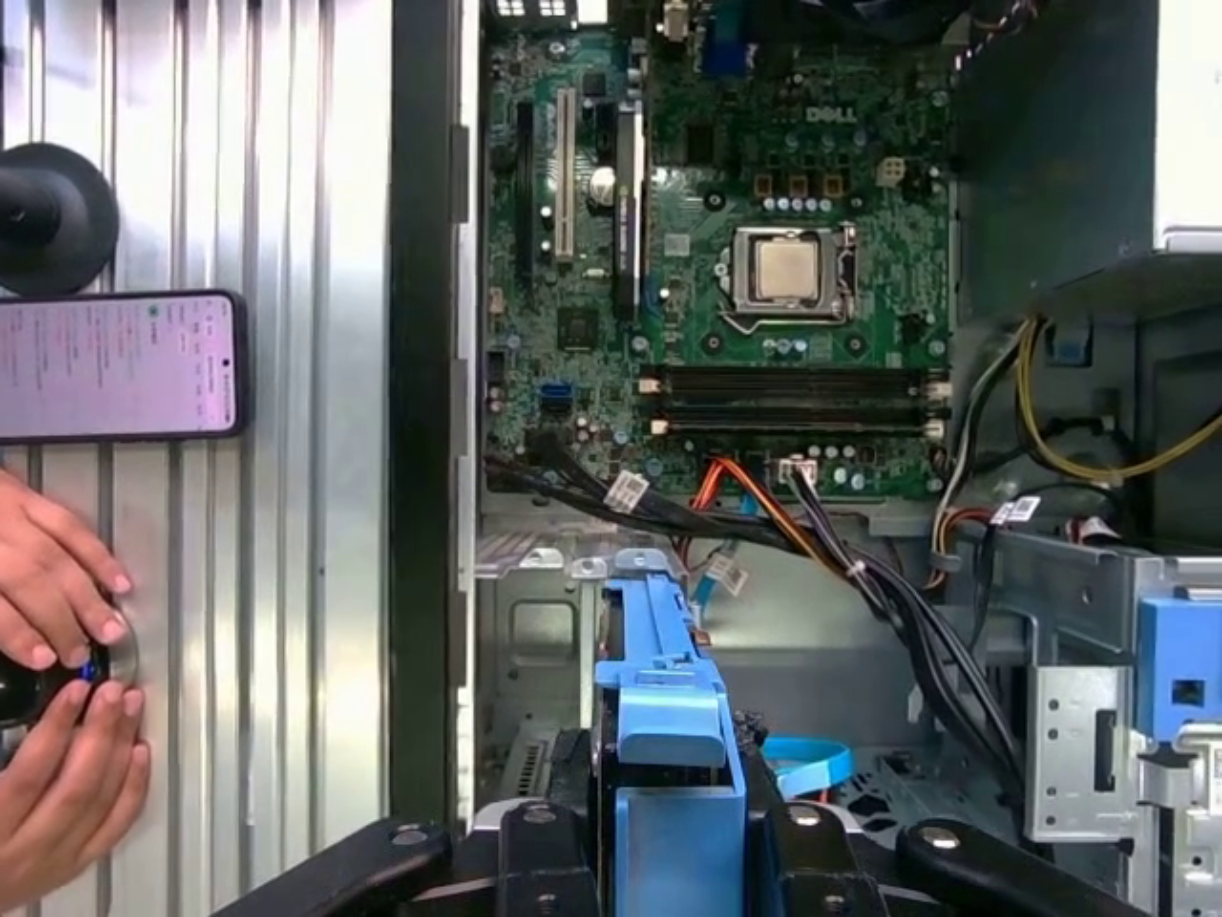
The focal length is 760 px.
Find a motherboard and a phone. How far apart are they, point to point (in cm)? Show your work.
Motherboard: at (745, 287), depth: about 39.2 cm
Phone: at (115, 365), depth: about 40.2 cm
Difference across the image: about 33.8 cm
Depth difference = 40.2 - 39.2 = 1.0 cm
Total distance = sqrt(difference across the image^2 + depth difference^2) = sqrt(33.8^2 + 1.0^2) = 33.8 cm
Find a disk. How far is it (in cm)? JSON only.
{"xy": [669, 747], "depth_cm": 12.3}
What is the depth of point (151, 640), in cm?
41.8
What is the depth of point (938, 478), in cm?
39.8
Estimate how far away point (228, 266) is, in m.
0.412
